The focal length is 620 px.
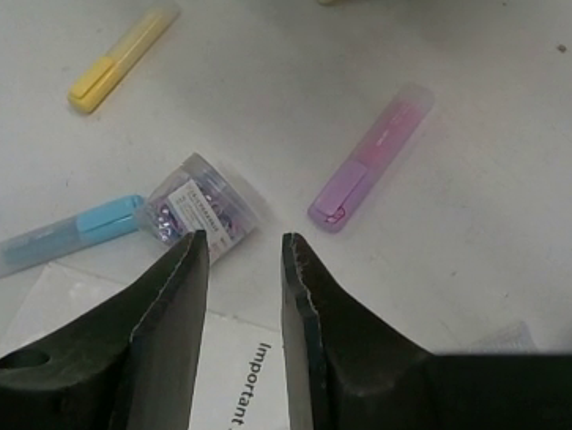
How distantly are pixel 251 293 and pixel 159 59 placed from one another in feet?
0.702

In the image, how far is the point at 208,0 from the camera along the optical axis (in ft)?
1.637

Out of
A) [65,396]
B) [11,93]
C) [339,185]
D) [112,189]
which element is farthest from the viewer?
[11,93]

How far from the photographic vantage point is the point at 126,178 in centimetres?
43.3

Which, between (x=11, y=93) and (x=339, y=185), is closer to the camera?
(x=339, y=185)

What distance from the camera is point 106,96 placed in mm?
472

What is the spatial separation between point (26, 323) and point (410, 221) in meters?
0.250

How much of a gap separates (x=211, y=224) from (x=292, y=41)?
181 millimetres

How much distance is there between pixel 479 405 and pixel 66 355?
0.059 meters

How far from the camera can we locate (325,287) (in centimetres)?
10.9

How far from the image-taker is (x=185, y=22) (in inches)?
19.36

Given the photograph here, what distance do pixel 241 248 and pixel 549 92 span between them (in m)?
0.225

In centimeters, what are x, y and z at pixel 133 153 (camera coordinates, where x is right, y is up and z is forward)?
(-11.1, 4.5, 44.3)

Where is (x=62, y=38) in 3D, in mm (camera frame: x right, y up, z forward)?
(-190, 150, 511)

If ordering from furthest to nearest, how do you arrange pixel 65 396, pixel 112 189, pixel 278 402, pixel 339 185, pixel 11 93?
pixel 11 93, pixel 112 189, pixel 339 185, pixel 278 402, pixel 65 396

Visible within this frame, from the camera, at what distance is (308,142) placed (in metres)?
0.419

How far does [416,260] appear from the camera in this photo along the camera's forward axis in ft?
1.209

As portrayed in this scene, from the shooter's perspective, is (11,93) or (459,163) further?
(11,93)

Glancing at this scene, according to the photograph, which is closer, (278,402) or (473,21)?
(278,402)

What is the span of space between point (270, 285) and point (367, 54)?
0.609 feet

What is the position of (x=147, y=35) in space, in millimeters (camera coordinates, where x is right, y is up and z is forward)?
(-110, 143, 479)

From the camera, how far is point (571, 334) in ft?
1.098

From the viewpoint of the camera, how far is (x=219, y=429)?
13.41 inches
